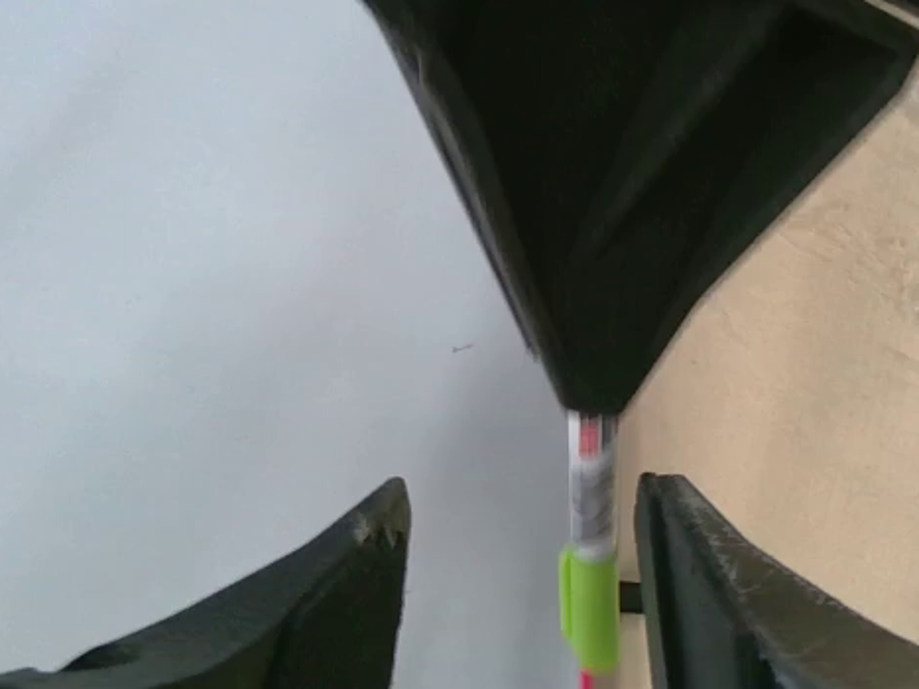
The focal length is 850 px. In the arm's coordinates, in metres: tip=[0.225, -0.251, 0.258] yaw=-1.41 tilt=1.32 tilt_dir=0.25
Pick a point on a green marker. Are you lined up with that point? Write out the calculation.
Green marker: pixel (593, 552)
Going straight down, the gripper lands at: (602, 547)
Gap right in the picture: about -0.004 m
Gap up in the picture: about 0.001 m
Picture right, in the arm's axes = (cos(yaw), sin(yaw)) = (cos(-1.41), sin(-1.41)) = (0.160, -0.987)
Picture up, in the arm's axes = (-sin(yaw), cos(yaw)) = (0.987, 0.160)
Move = gap right * picture right + gap up * picture up = -0.004 * (0.160, -0.987) + 0.001 * (0.987, 0.160) = (0.000, 0.004) m
Goal = tip + move = (0.225, -0.251) + (0.000, 0.004) = (0.225, -0.247) m
Distance to move = sqrt(0.000^2 + 0.004^2) = 0.004 m
Lined up (within 0.02 m)? 0.004 < 0.02, so yes
